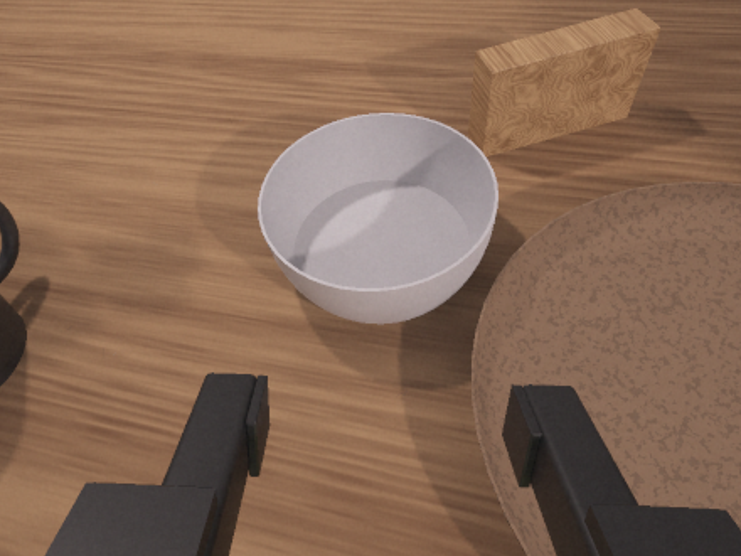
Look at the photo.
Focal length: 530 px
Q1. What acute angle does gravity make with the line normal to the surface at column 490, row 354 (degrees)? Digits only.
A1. 43

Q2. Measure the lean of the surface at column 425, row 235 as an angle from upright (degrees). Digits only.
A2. 90

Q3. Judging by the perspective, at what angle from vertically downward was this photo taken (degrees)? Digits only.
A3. 34

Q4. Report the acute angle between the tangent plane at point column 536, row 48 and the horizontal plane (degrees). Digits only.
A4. 0

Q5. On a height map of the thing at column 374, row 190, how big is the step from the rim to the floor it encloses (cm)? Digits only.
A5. 5

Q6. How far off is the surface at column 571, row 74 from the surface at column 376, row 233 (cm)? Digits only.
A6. 16

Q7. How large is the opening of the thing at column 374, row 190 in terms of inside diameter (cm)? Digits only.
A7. 13

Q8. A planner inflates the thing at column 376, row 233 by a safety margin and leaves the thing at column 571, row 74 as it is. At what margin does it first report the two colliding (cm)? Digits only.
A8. 4

